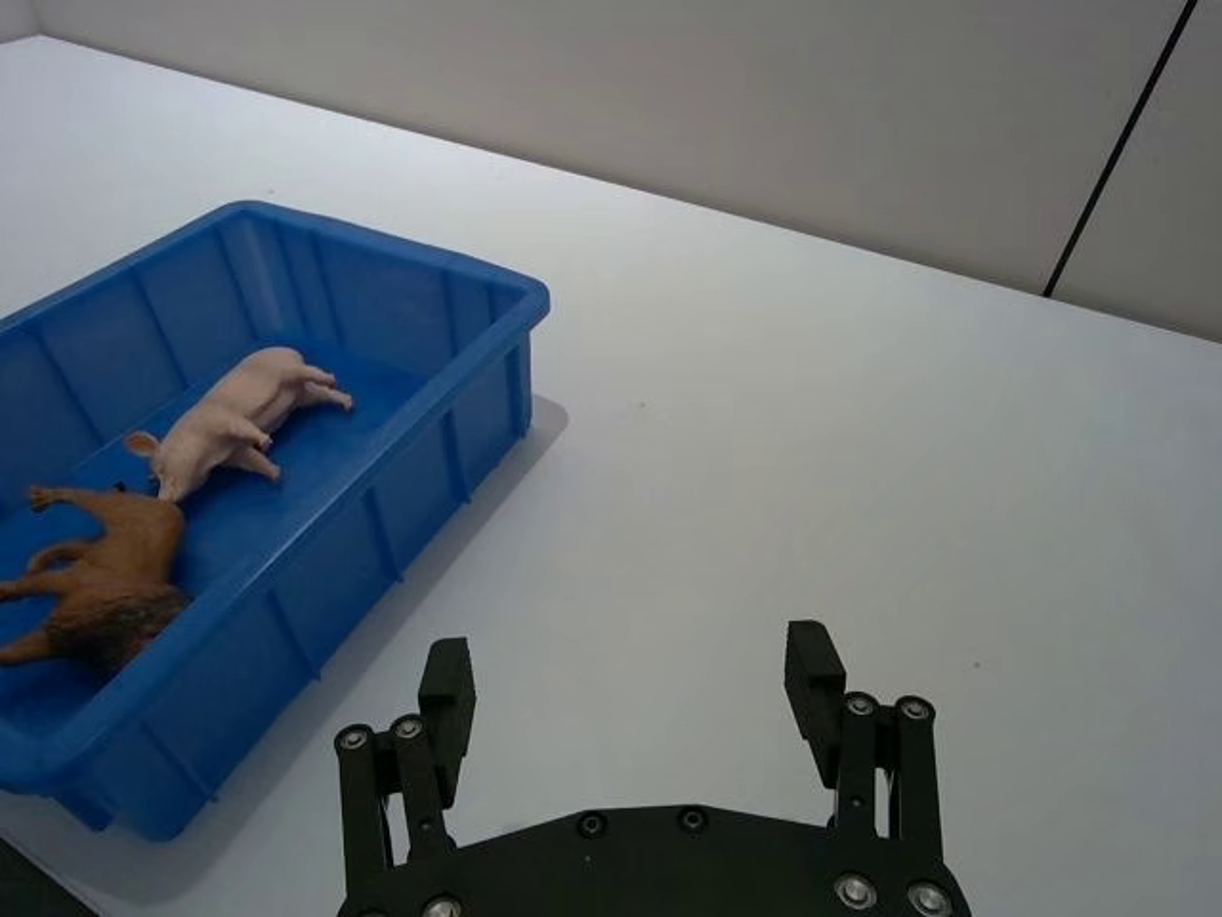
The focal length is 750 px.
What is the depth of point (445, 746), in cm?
14.4
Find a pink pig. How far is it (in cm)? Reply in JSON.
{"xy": [222, 430], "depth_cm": 31.2}
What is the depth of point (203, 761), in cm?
21.9
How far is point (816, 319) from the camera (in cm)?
43.4
